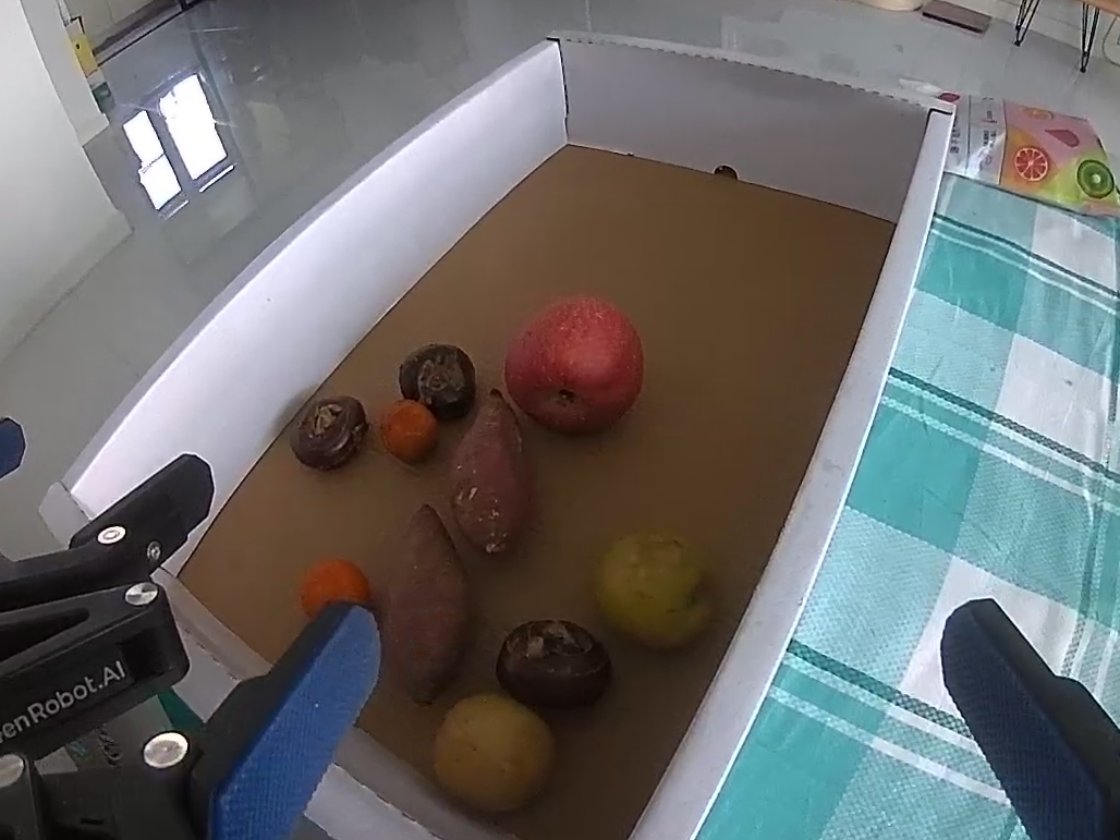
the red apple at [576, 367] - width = 6.8 centimetres
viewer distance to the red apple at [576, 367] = 30.5 centimetres
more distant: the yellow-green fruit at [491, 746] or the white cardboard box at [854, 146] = the white cardboard box
